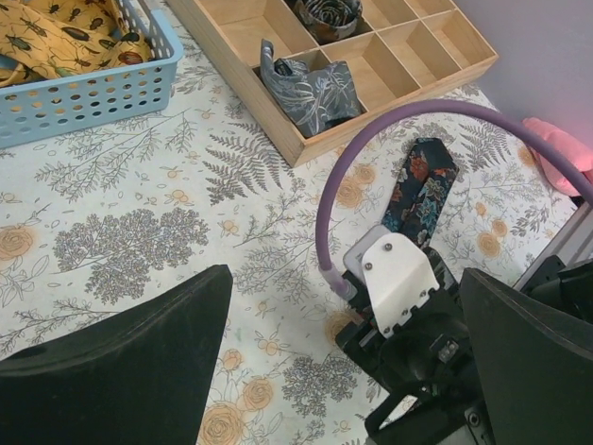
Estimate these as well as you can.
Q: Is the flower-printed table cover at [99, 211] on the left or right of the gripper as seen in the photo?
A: left
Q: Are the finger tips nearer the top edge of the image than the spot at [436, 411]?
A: yes
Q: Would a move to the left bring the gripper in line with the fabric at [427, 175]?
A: no
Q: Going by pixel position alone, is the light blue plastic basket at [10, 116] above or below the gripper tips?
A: above
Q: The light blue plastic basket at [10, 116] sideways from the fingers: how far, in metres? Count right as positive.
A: -0.288
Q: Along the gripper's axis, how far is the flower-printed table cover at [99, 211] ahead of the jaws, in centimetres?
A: 17.2
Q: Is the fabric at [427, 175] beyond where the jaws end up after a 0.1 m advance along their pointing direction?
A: yes
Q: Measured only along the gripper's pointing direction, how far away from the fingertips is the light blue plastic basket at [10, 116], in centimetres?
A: 20.5
